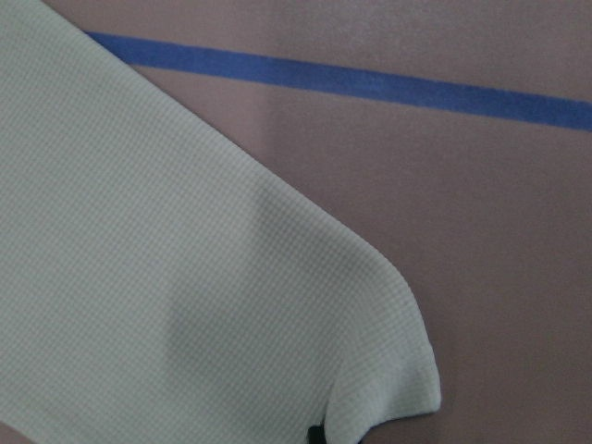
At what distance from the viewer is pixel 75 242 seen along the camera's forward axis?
0.156m

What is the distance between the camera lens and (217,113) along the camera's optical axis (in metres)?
0.155

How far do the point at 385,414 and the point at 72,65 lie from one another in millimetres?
168

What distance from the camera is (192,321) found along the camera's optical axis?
154 millimetres

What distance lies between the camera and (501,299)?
5.85 inches

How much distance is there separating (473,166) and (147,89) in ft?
0.394

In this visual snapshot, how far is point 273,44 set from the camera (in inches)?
6.08

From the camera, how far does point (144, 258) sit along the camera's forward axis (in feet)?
0.510

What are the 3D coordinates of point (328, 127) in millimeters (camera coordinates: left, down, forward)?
(-11, -33, 153)

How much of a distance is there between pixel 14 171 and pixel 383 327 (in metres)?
0.145

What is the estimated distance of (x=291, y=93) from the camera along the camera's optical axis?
6.06 inches

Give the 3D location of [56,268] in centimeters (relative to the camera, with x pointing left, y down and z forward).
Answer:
(8.8, 1.8, 15.7)

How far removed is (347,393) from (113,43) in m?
0.151

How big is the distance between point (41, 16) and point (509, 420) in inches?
8.77

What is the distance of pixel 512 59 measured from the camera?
0.491 ft

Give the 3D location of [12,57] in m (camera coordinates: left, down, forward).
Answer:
(0.106, -0.061, 0.159)

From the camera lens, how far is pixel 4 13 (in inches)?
6.25
